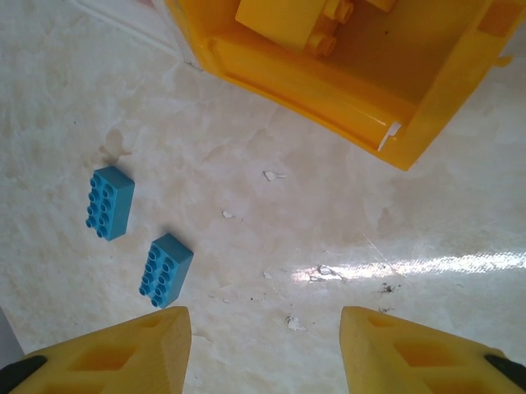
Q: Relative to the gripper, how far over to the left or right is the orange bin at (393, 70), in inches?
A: right by 2.5 in
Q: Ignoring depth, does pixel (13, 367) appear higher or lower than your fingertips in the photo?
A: lower
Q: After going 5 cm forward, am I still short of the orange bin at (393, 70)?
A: yes
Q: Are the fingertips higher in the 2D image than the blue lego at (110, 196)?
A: no
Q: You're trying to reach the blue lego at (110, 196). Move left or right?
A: left
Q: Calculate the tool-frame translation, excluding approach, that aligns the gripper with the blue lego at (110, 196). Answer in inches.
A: left by 5.2 in and down by 1.8 in
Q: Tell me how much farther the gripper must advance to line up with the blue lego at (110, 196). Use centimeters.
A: 18.3 cm
